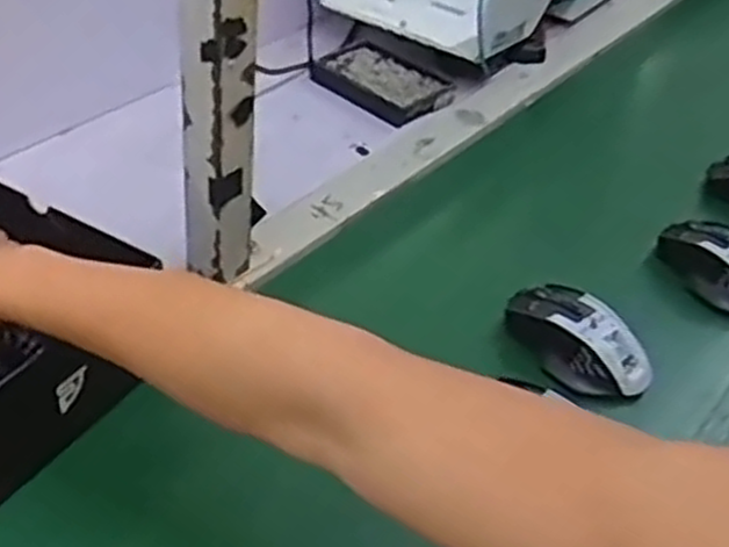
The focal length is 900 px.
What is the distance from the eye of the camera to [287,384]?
42.9cm

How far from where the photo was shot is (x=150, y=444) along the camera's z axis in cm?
60.9

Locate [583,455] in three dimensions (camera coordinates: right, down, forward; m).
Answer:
(0.084, 0.070, 0.355)

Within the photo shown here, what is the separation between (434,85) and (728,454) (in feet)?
2.383

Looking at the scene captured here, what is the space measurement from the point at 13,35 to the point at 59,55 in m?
0.043

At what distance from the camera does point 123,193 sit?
0.848 meters

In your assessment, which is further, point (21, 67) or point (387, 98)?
point (387, 98)

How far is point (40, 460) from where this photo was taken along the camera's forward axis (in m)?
0.551

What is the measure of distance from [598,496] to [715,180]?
2.050 feet

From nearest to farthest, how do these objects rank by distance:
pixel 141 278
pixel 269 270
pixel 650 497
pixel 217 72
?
pixel 650 497 → pixel 141 278 → pixel 217 72 → pixel 269 270

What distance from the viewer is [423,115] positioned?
949 mm

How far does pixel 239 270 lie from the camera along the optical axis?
0.727 meters

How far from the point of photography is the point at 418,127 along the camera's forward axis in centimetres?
93.9

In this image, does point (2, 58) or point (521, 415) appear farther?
point (2, 58)

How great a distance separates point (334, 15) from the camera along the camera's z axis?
3.471 feet

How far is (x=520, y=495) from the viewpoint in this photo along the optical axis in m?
0.357

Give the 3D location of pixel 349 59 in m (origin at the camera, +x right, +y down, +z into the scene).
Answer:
(-0.017, -0.242, 1.024)

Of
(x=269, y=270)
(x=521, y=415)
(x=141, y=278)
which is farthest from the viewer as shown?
(x=269, y=270)

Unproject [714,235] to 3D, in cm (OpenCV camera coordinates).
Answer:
(29.5, -3.2, 78.8)

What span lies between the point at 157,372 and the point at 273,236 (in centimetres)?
31.4

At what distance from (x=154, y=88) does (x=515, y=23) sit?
426 mm

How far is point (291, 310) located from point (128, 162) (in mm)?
445

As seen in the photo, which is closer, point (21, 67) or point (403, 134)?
point (21, 67)
